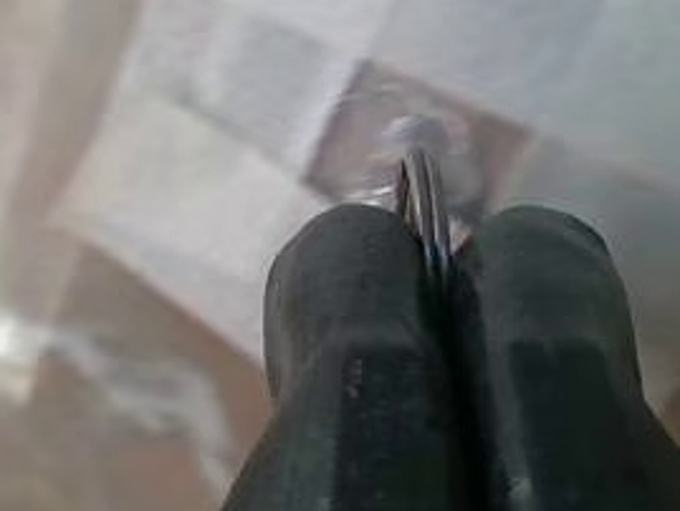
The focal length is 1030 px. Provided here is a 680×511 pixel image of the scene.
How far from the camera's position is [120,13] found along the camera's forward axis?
149mm

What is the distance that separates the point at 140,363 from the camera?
0.583 feet

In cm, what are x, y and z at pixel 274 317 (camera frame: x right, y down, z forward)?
(-0.7, 0.6, 10.2)

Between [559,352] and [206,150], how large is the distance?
90mm

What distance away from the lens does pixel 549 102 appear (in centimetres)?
12.5

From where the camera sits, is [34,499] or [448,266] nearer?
[448,266]

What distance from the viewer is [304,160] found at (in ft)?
0.474

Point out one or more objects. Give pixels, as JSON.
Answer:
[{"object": "key ring", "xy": [418, 188]}]

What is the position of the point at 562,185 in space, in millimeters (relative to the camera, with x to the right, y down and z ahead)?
(28, -9, 128)

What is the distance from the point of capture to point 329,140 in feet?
0.463

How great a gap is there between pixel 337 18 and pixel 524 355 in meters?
0.073

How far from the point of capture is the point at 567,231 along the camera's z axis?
10.6 cm

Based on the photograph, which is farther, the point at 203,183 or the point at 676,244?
the point at 203,183

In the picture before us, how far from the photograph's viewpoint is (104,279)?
17.3cm

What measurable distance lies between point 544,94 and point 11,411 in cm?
12.7

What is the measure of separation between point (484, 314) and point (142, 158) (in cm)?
8.7

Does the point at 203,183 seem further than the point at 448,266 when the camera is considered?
Yes

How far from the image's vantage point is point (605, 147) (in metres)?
0.124
